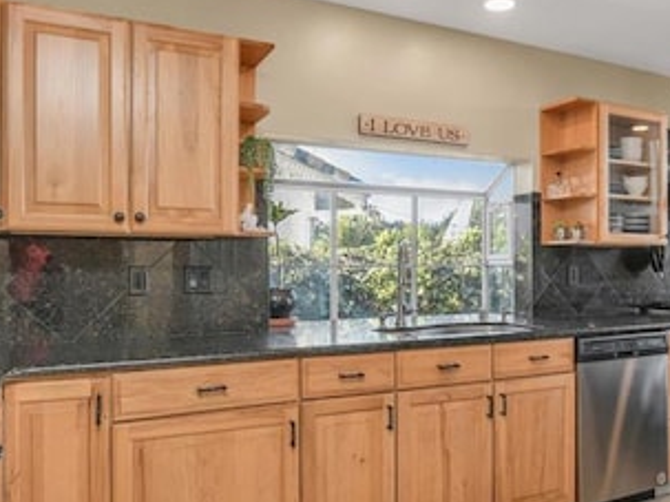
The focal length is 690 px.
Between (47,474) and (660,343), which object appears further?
(660,343)

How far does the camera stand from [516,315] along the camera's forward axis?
3.72m

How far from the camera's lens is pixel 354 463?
102 inches

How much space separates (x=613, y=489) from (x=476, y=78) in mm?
2191

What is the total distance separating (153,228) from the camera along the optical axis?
2661 mm

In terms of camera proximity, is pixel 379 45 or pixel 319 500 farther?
pixel 379 45

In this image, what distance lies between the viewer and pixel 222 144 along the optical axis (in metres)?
2.75

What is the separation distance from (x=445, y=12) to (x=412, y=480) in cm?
216

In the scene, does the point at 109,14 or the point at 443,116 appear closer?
the point at 109,14

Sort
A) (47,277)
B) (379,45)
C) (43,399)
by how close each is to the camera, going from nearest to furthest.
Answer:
1. (43,399)
2. (47,277)
3. (379,45)

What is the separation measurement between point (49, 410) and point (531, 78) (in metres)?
2.86

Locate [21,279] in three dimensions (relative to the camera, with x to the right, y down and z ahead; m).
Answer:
(-1.12, 0.11, 2.78)

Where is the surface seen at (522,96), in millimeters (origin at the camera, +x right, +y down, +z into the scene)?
(1052, -860, 3746)

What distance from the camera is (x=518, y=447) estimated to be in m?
2.88

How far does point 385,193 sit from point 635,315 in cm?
159

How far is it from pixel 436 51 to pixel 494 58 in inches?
14.4

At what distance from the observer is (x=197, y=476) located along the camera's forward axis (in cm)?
239

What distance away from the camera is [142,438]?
2.33 metres

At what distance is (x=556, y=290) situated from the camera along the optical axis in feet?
12.4

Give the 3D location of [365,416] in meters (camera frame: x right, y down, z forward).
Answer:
(0.13, 0.63, 2.61)

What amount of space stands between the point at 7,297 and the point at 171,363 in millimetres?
793

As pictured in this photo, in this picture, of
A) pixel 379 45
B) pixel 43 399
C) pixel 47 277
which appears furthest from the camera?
pixel 379 45

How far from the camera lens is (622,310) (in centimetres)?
393
